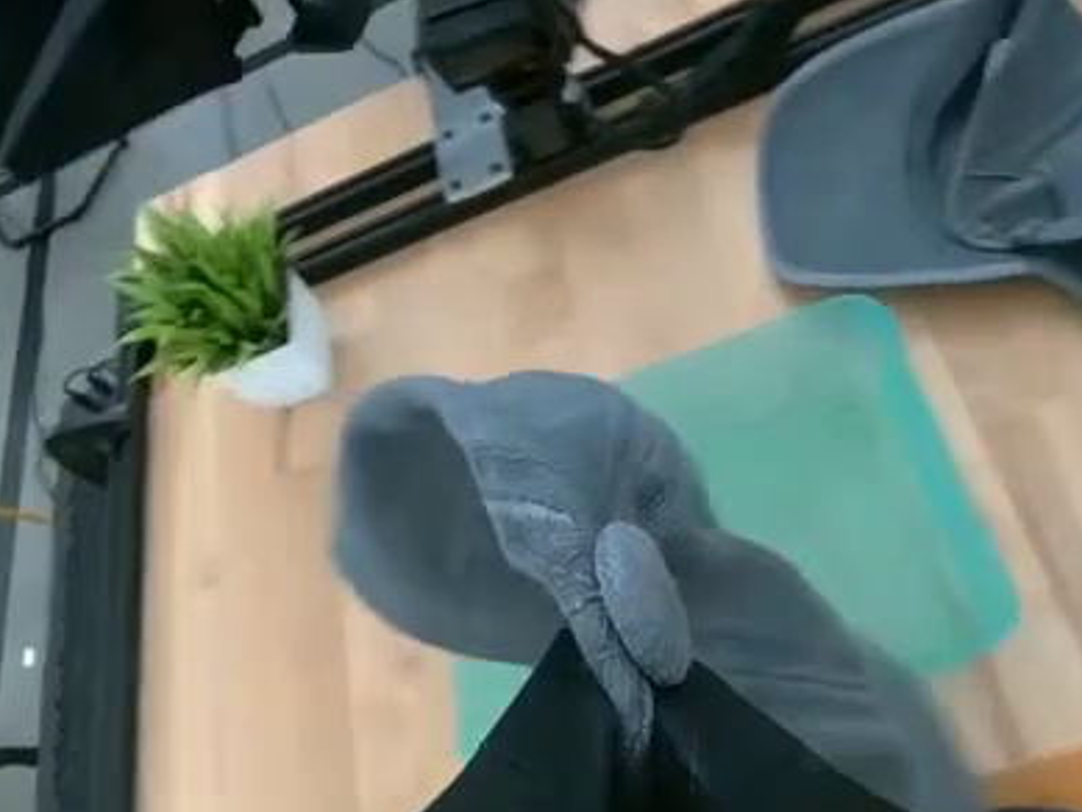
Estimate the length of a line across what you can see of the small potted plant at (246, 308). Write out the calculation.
Real size ≈ 11.9 cm
Edge pixels: (134, 308), (318, 308)
Size in pixels = 318 − 134 = 184 px
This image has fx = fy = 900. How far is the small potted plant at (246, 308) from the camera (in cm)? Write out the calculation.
Depth = focal length × real size / size in pixels = 900 × 11.9 / 184 = 58.2 cm
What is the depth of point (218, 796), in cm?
54.2
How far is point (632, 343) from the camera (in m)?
0.567
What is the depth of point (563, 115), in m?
0.621
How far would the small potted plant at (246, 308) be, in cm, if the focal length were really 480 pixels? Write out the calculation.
Depth = focal length × real size / size in pixels = 480 × 11.9 / 184 = 31.0 cm
